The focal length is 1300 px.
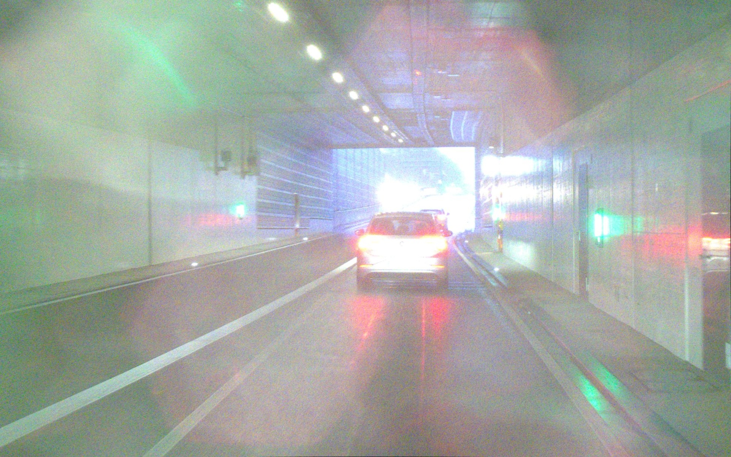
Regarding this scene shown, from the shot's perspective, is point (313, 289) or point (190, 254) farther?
point (190, 254)

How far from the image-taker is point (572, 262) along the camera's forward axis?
2435 centimetres

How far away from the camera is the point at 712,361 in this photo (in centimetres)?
1198

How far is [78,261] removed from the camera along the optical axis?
2460 cm

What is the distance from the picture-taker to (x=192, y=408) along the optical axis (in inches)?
389

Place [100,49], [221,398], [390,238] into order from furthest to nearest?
[100,49], [390,238], [221,398]

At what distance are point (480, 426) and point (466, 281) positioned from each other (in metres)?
13.8

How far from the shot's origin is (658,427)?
30.4 ft

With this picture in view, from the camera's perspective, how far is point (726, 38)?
11.3 metres

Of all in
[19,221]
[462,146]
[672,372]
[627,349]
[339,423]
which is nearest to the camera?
[339,423]

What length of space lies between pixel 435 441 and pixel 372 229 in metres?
14.6

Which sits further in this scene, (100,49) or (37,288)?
(100,49)

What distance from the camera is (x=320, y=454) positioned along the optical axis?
8030mm

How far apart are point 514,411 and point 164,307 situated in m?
9.98

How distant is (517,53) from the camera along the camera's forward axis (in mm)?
29675

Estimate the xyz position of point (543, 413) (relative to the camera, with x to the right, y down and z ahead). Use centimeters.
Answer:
(138, 143, 994)

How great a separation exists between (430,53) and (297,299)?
908 cm

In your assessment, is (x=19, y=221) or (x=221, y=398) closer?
(x=221, y=398)

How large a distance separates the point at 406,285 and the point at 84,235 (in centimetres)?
656

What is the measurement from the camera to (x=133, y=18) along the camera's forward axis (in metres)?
24.2

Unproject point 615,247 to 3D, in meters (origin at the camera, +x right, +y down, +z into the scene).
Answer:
(3.62, 0.33, 18.66)

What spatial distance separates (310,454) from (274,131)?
139ft

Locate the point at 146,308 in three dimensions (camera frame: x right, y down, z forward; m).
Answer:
(-3.19, 1.24, 19.24)
